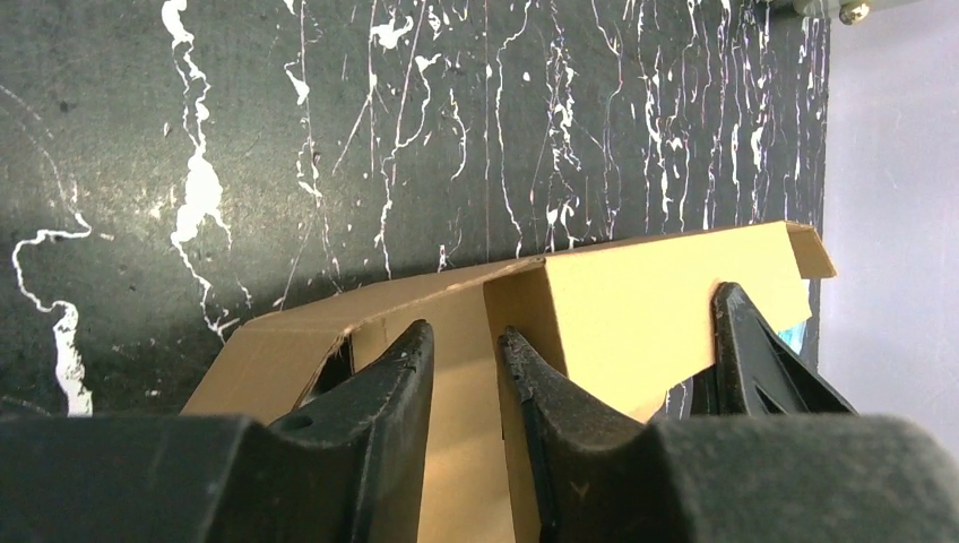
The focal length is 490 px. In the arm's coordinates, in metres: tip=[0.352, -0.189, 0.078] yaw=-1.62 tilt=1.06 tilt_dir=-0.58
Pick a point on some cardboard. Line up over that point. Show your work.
Cardboard: pixel (604, 302)
Spot straight below the gripper: (361, 317)
Offset right in the image: about 0.033 m
Offset up in the image: about 0.011 m
Image right, in the arm's axes = (cos(yaw), sin(yaw)) = (cos(-1.62), sin(-1.62)) = (-0.049, -0.999)
Image up, in the arm's axes = (-sin(yaw), cos(yaw)) = (0.999, -0.049)
Move = offset right * image right + offset up * image up = 0.033 * (-0.049, -0.999) + 0.011 * (0.999, -0.049) = (0.009, -0.034) m
Target = tip + move = (0.352, -0.189) + (0.009, -0.034) = (0.361, -0.223) m
Distance to move = sqrt(0.009^2 + (-0.034)^2) = 0.035 m
Lined up before the move (within 0.02 m)? 0.035 >= 0.02, so no
